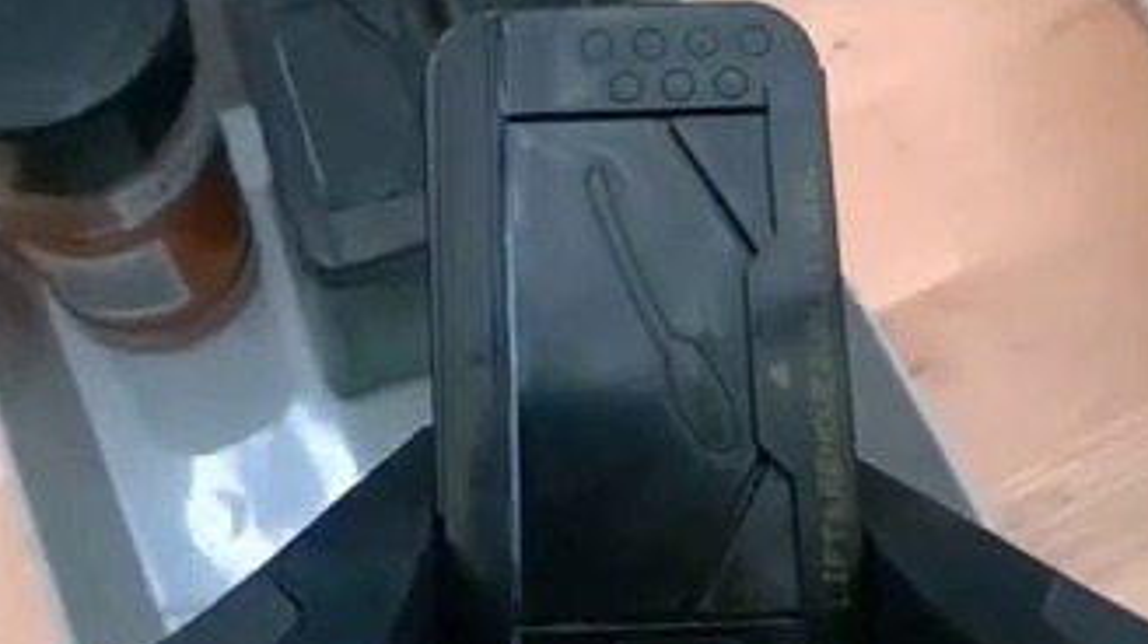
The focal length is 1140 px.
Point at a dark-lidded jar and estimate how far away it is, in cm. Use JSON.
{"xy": [26, 47], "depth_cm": 15.6}
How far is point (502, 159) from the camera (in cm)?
8.3
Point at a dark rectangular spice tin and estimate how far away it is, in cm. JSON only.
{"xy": [624, 327], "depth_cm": 8.1}
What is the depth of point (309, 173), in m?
0.178
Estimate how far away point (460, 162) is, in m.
0.084
